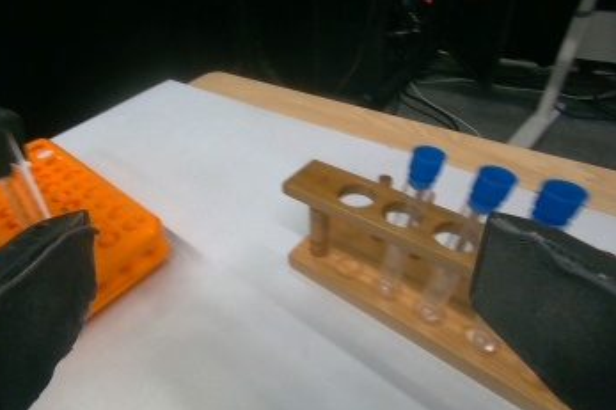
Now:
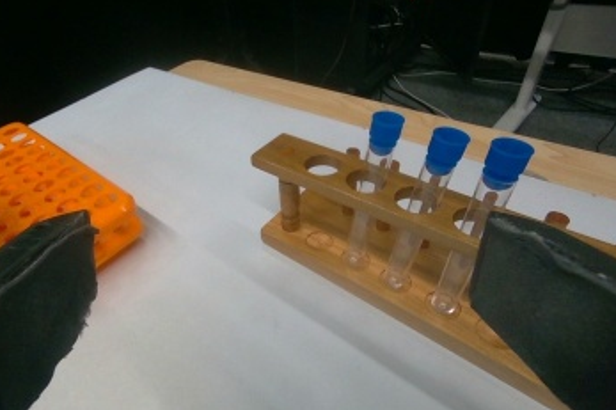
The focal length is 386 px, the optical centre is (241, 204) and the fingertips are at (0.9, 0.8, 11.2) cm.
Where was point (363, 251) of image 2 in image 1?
[394, 280]
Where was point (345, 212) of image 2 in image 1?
[374, 237]
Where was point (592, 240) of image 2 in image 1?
out of view
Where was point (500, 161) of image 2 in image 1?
[551, 206]
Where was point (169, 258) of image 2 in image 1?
[195, 280]
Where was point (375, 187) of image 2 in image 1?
[410, 219]
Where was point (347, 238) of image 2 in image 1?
[378, 267]
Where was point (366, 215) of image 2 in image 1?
[402, 249]
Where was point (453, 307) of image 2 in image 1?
[491, 345]
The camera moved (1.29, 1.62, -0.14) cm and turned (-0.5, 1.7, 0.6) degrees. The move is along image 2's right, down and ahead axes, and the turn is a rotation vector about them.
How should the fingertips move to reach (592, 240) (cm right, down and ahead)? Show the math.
Match in image 1: out of view, so can't triangulate
Estimated depth ~ 17.4 cm
Right of the camera = (x - centre x) * depth / focal length = (592 - 241) * 17.4 / 386 = 15.8 cm
Down from the camera = (y - centre y) * depth / focal length = (240 - 204) * 17.4 / 386 = 1.6 cm
From the fingertips = (right, down, depth) - fingertips = (15.8, 1.6, 17.4) - (0.9, 0.8, 11.2) = (14.9, 0.8, 6.2) cm
Would closing now pinch that exact spot? no
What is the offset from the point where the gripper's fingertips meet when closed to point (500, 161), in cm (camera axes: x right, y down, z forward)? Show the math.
Match in image 1: (551, 206)
Lens distortion: small
Without the rotation = (551, 206) rotated by (0.5, -1.7, -0.6) degrees = (533, 200)
Disparity in y = 200 - 161 = 39 px
Pixels from centre = 200 - 204 = -4 px
Depth = (focal length * move down - pixels from centre * move ahead) / disparity = (386 * 1.62 - (-4) * (-0.14)) / 39 = (625.32 - 0.56) / 39 = 624.76 / 39 = 16.0 cm
Right of the camera = (x - centre x) * depth / focal length = (500 - 241) * 16.0 / 386 = 10.7 cm
Down from the camera = (y - centre y) * depth / focal length = (161 - 204) * 16.0 / 386 = -1.8 cm
From the fingertips = (right, down, depth) - fingertips = (10.7, -1.8, 16.0) - (0.9, 0.8, 11.2) = (9.8, -2.6, 4.8) cm
Would closing now pinch that exact spot? no
